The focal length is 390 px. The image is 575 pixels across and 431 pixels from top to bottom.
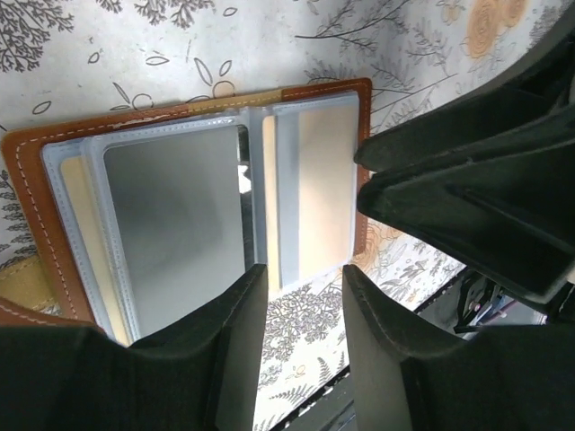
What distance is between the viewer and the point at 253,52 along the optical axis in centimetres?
15.4

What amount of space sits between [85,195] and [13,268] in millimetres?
35

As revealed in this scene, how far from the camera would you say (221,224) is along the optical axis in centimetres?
15.9

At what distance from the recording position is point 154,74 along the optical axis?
0.440 ft

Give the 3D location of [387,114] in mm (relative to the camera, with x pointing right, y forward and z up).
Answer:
(58, 219, 58)

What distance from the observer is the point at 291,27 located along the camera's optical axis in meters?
0.160

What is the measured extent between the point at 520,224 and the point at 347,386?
0.234 m

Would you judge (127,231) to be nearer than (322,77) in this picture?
Yes

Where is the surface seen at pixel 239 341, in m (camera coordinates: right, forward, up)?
(-0.011, 0.089, -0.029)

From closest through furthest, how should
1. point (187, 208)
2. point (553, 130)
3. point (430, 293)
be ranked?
point (553, 130), point (187, 208), point (430, 293)

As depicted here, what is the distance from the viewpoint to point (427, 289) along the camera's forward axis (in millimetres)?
349

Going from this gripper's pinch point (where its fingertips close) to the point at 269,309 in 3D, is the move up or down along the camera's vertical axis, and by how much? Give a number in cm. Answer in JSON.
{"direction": "down", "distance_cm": 3.3}

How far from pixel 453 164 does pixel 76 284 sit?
138 millimetres

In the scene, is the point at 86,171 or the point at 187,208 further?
the point at 187,208

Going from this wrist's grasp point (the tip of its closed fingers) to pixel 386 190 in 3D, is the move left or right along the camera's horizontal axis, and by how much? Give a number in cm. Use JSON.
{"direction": "right", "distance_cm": 3.1}

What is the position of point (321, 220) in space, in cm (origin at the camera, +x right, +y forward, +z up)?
(1.7, 19.7, -0.3)

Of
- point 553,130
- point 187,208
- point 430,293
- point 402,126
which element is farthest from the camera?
point 430,293

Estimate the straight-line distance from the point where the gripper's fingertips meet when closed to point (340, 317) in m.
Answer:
0.136

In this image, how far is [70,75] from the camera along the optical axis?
0.120 meters

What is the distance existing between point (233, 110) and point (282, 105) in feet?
0.073

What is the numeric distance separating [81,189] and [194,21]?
68 millimetres

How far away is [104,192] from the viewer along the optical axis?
0.415 ft

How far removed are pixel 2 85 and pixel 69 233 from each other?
45 mm

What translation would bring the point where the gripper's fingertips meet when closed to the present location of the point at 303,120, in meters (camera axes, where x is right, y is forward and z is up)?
(0.000, 0.018, 0.061)

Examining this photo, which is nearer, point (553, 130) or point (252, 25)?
point (553, 130)

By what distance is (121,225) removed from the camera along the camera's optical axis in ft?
0.439

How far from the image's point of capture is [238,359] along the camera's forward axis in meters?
0.087
